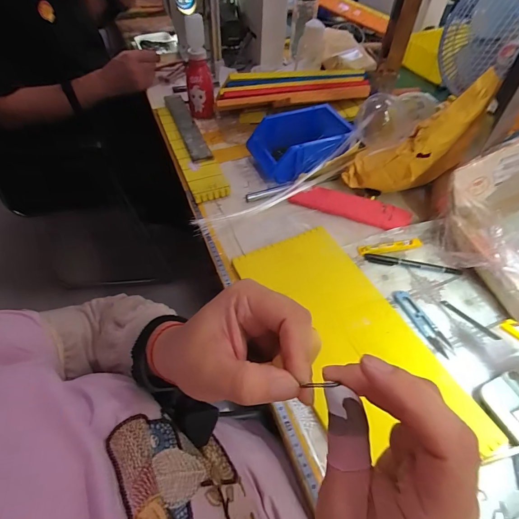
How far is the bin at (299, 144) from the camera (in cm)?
65.4
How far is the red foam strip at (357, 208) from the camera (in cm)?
57.4
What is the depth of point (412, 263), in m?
0.499
